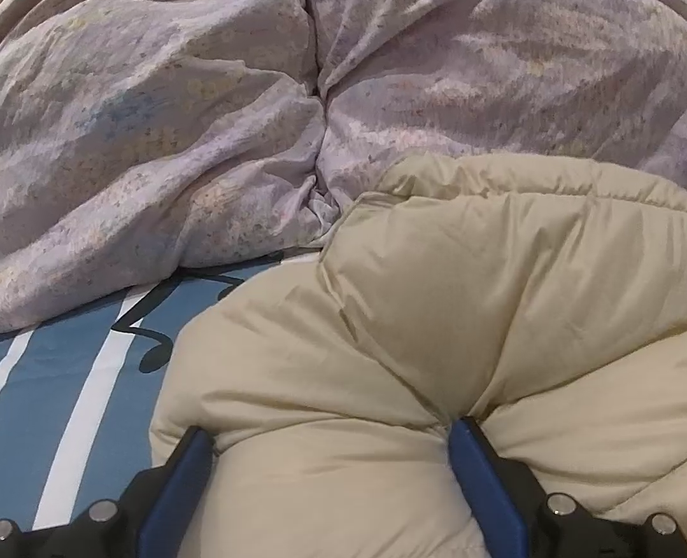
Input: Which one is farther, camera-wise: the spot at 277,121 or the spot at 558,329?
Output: The spot at 277,121
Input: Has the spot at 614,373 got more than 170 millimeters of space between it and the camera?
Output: No
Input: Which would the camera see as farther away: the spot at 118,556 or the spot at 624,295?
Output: The spot at 624,295
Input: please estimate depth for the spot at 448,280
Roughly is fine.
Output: 101 millimeters
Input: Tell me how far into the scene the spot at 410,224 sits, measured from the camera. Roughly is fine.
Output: 104 millimeters
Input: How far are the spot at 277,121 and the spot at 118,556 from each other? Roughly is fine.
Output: 273 millimeters
